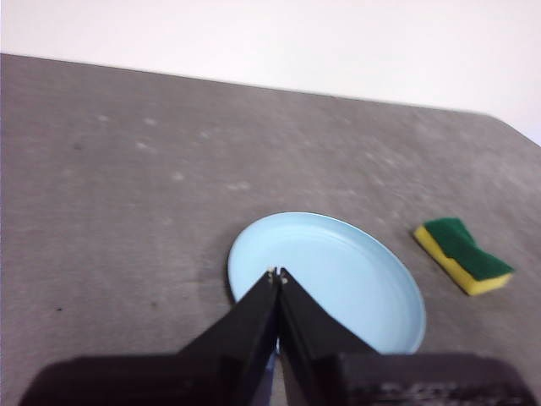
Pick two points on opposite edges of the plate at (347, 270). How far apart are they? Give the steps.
Real span ≈ 20.6 cm
Edges: (235, 241), (424, 310)
Span in the image = √((424 - 235)² + (310 - 241)²) = 201 px
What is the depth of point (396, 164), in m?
0.703
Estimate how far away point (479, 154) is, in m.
0.859
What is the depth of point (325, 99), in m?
0.872
